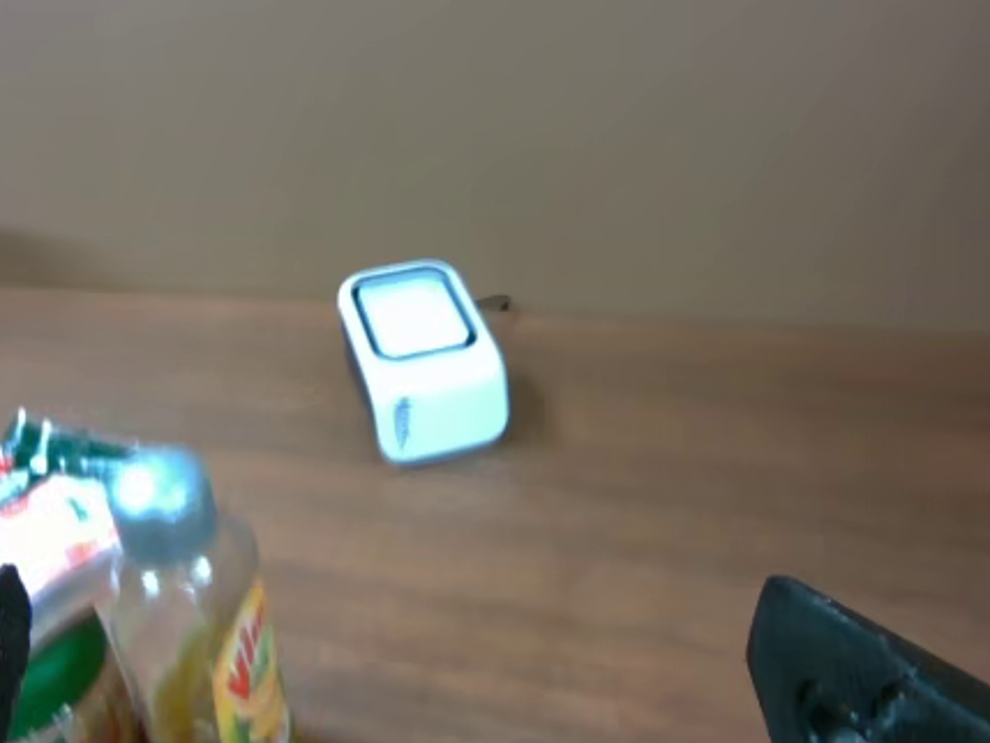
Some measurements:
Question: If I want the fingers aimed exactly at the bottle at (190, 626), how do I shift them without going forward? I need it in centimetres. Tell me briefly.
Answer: 6.4 cm left and 11.1 cm down, roughly.

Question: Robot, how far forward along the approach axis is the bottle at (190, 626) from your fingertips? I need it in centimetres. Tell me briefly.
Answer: 10.6 cm more.

